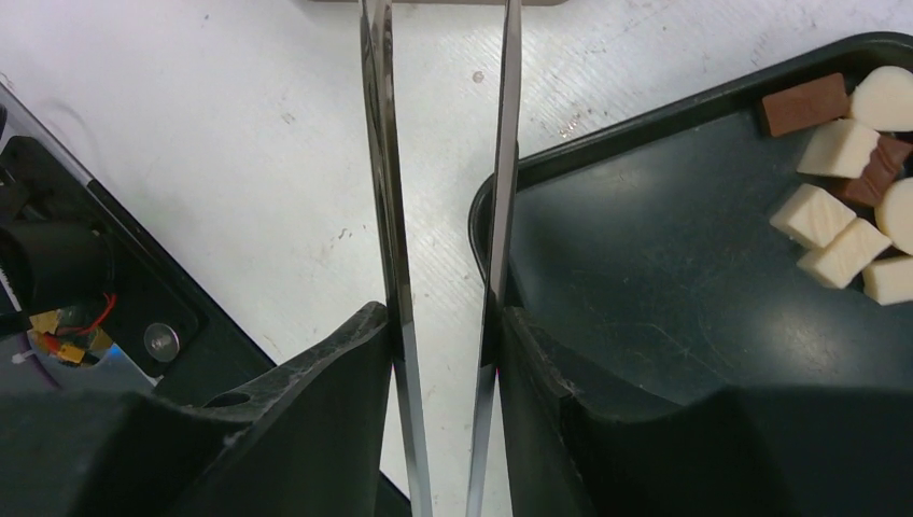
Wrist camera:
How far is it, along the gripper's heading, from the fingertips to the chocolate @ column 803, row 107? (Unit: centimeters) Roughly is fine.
12 centimeters
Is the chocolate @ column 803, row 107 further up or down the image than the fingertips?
up
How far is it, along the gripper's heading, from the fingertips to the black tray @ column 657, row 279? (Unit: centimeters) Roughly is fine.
8 centimeters
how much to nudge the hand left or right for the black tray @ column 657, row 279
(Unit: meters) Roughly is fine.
0.12 meters right
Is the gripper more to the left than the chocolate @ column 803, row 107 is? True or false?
true
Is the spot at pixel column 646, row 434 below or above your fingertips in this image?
below
